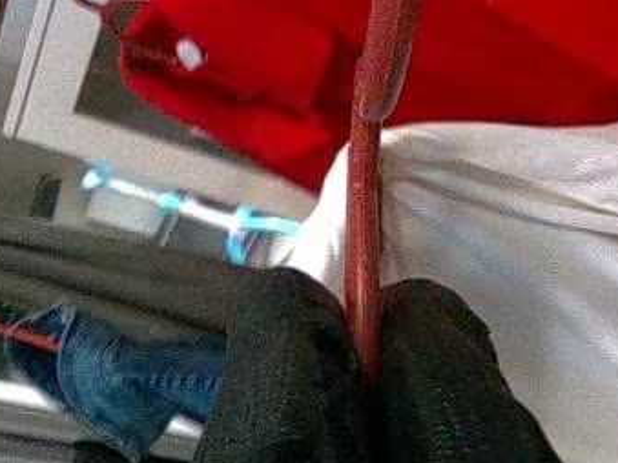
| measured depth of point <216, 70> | 47 cm |
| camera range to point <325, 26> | 38 cm |
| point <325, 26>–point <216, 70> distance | 11 cm |
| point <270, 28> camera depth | 39 cm |
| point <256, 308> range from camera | 8 cm |
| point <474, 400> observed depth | 7 cm |
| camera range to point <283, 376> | 7 cm |
